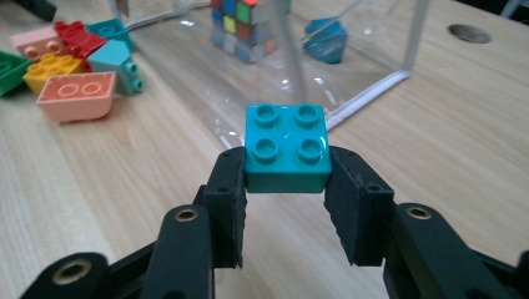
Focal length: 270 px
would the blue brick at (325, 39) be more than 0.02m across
Yep

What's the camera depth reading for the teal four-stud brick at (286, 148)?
0.089m

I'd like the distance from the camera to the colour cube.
0.239m

